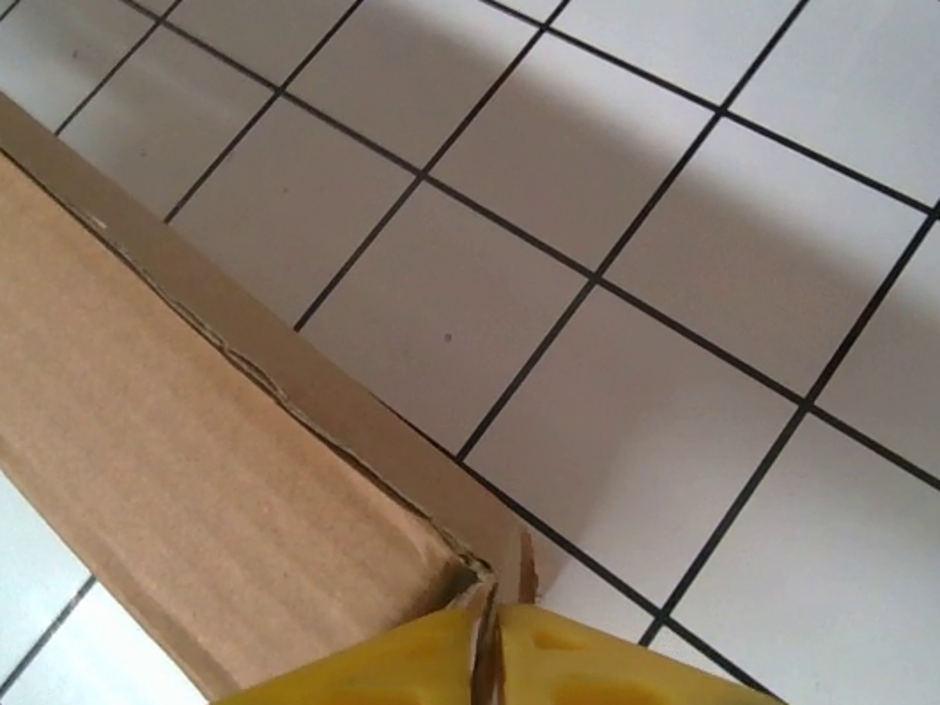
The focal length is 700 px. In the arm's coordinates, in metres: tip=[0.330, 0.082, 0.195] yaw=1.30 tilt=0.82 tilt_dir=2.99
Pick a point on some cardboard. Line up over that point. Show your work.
Cardboard: pixel (16, 296)
Going straight down, the gripper lands at: (549, 639)
Gap right in the picture: about -0.097 m
Gap up in the picture: about 0.068 m
Picture right, in the arm's axes = (cos(yaw), sin(yaw)) = (cos(1.30), sin(1.30)) = (0.267, 0.964)
Picture up, in the arm's axes = (-sin(yaw), cos(yaw)) = (-0.964, 0.267)
Move = gap right * picture right + gap up * picture up = -0.097 * (0.267, 0.964) + 0.068 * (-0.964, 0.267) = (-0.091, -0.075) m
New position = tip + move = (0.330, 0.082) + (-0.091, -0.075) = (0.239, 0.007) m
Distance to move = sqrt((-0.091)^2 + (-0.075)^2) = 0.118 m
Lined up before the move (within 0.02 m)? 0.118 >= 0.02, so no
